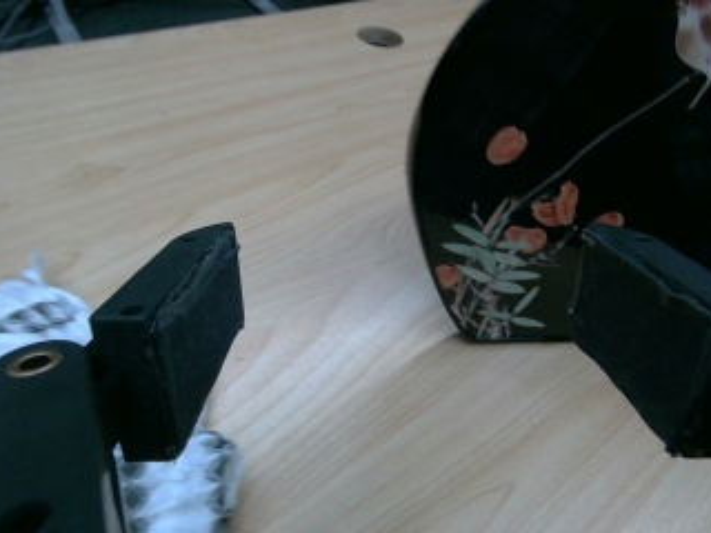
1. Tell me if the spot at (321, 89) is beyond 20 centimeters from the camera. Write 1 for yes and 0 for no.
1
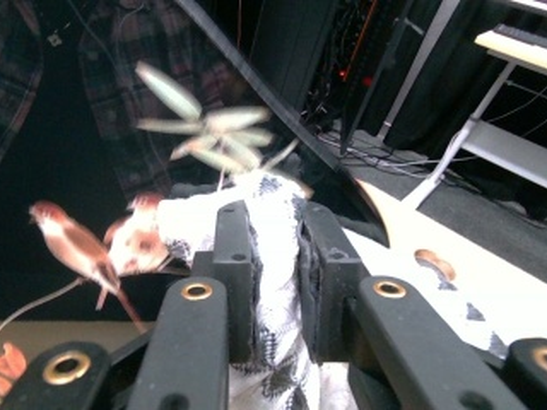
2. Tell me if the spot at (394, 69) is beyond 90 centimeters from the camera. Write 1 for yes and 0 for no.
1
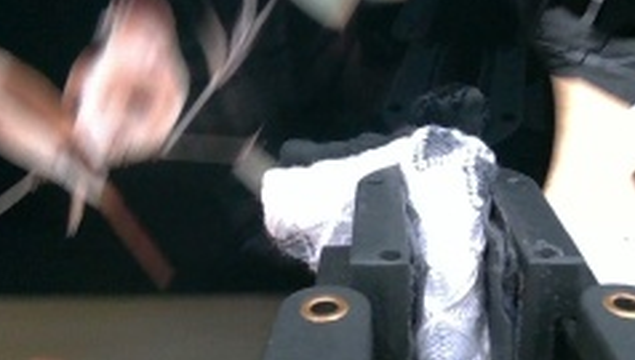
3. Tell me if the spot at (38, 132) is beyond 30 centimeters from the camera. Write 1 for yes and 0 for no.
0
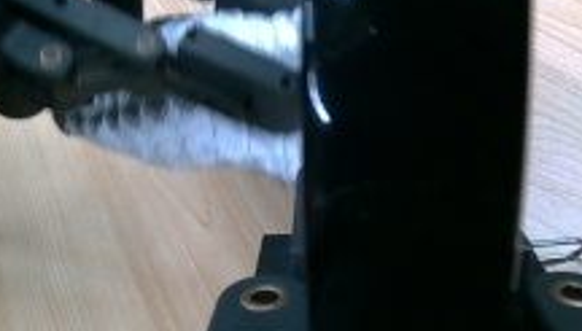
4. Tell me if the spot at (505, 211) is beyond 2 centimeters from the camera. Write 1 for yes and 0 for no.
1
